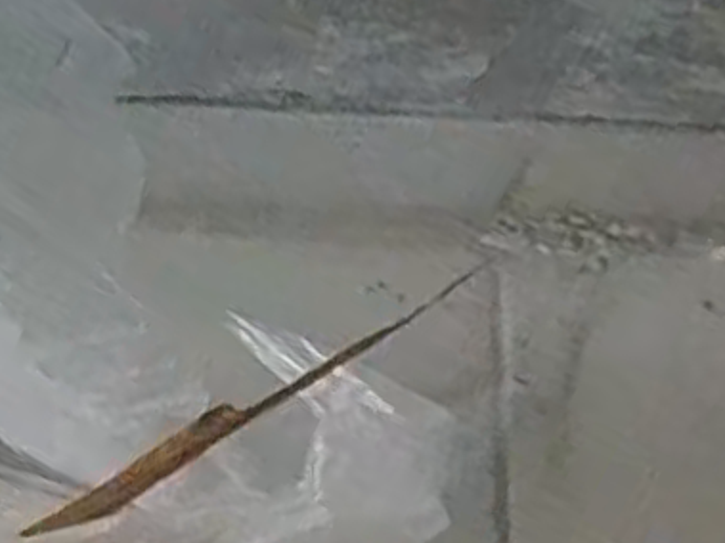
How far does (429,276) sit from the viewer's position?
1.795 ft

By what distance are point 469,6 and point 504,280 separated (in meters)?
0.17

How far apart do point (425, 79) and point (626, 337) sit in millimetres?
174

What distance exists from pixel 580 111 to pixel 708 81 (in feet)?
0.15

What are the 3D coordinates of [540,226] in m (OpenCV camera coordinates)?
(0.082, -0.019, 0.563)

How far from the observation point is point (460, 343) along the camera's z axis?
0.54 m

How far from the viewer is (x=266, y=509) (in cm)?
24.4

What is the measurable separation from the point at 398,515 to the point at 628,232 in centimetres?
35.0

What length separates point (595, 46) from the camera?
0.43 m

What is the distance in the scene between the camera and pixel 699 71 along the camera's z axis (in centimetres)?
44.7

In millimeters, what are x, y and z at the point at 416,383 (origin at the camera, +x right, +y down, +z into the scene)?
(23, 51, 523)

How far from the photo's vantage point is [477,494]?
0.51 meters

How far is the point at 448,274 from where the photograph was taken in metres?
0.55

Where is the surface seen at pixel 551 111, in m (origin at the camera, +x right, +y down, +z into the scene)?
(0.072, -0.060, 0.471)

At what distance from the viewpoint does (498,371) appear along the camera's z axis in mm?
538

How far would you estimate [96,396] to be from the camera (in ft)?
1.02
